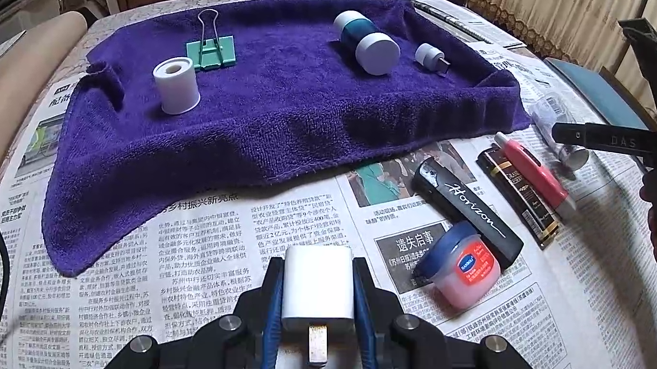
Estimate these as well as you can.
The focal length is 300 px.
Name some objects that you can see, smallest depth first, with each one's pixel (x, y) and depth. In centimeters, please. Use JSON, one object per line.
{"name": "clear plastic bottle", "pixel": [460, 265], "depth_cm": 11.8}
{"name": "white tape roll", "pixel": [175, 78], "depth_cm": 16.4}
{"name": "blue white bottle", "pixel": [378, 53], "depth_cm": 21.7}
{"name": "green binder clip", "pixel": [218, 52], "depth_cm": 21.8}

